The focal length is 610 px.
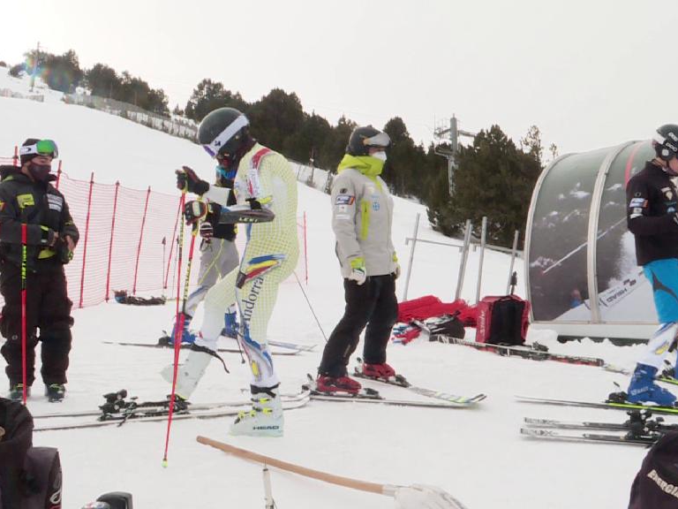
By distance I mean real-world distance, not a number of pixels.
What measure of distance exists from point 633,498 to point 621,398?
2.78 m

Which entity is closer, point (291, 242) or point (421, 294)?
point (291, 242)

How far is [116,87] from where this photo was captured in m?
66.3

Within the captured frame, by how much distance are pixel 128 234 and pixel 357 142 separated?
49.1 feet

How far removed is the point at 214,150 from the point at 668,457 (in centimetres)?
295

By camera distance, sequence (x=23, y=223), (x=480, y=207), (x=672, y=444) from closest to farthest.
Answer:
1. (x=672, y=444)
2. (x=23, y=223)
3. (x=480, y=207)

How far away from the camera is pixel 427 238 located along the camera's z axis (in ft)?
92.9

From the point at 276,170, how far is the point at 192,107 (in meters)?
60.9

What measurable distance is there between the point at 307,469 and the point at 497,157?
95.5 feet

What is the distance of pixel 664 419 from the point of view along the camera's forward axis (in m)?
4.19

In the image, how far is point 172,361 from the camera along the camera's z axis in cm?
621

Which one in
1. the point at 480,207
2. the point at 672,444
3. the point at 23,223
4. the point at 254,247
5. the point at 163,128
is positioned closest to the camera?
the point at 672,444

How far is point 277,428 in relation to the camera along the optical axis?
12.0ft

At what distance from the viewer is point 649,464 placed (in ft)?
6.81

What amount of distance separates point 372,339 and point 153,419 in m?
2.18

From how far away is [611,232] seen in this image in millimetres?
8205

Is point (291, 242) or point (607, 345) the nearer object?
point (291, 242)

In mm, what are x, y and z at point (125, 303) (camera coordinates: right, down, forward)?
(-4022, 926, 11657)

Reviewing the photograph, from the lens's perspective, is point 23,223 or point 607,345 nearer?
point 23,223

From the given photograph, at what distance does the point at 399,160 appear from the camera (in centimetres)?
5109

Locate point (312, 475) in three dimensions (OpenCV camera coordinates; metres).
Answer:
(-0.12, 1.00, 2.76)

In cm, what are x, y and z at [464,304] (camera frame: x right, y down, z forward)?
(201, 80, 966)

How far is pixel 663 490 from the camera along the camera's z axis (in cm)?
197
